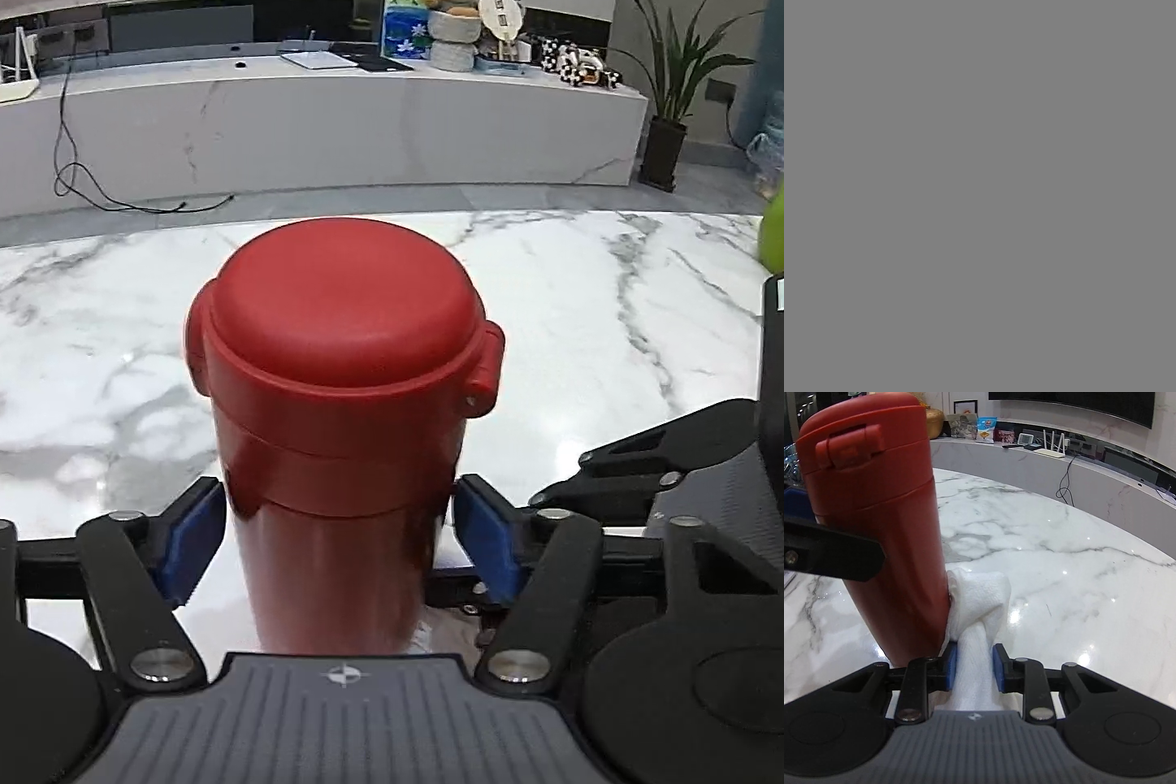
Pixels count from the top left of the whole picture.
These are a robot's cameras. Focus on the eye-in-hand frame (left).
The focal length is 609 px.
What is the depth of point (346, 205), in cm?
141.8
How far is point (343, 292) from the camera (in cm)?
10.5
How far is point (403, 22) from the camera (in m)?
1.447
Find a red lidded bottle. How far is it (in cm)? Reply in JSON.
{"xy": [340, 419], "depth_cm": 9.8}
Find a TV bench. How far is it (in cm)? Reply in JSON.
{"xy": [178, 127], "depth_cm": 129.2}
